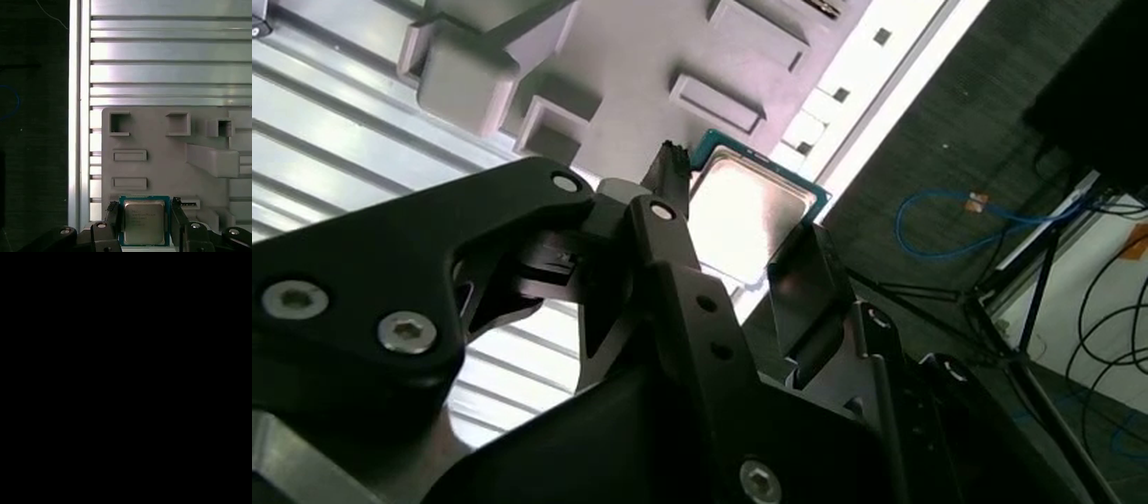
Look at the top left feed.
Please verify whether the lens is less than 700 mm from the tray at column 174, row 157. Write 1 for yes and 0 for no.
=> 1
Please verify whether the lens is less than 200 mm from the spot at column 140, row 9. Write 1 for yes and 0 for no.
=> 0
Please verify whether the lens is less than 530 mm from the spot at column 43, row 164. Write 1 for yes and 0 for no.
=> 0
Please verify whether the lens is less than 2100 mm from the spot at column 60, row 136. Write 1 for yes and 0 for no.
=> 1
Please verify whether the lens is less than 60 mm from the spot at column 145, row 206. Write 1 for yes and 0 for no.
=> 0
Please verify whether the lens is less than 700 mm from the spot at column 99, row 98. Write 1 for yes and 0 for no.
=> 1
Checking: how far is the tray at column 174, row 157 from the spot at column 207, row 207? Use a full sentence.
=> As the crow flies, the tray at column 174, row 157 to the spot at column 207, row 207 is 103 mm.
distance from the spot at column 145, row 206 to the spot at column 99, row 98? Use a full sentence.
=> Between the spot at column 145, row 206 and the spot at column 99, row 98, the distance is 254 mm.
